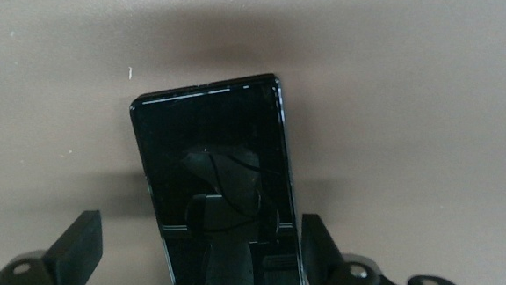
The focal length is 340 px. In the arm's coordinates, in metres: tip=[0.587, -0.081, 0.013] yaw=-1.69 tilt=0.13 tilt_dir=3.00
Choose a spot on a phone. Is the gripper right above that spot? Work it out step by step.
Phone: pixel (212, 139)
Spot straight below the gripper: (205, 216)
Offset right in the picture ≈ 0.004 m
Offset up in the picture ≈ 0.040 m
Picture right, in the arm's axes = (cos(yaw), sin(yaw)) = (cos(-1.69), sin(-1.69)) = (-0.119, -0.993)
Picture up, in the arm's axes = (-sin(yaw), cos(yaw)) = (0.993, -0.119)
Move = offset right * picture right + offset up * picture up = 0.004 * (-0.119, -0.993) + 0.040 * (0.993, -0.119) = (0.039, -0.009) m
New position = tip + move = (0.587, -0.081) + (0.039, -0.009) = (0.626, -0.090) m
Distance to move = sqrt(0.039^2 + (-0.009)^2) = 0.040 m
Lined up (within 0.02 m)? 0.040 >= 0.02, so no
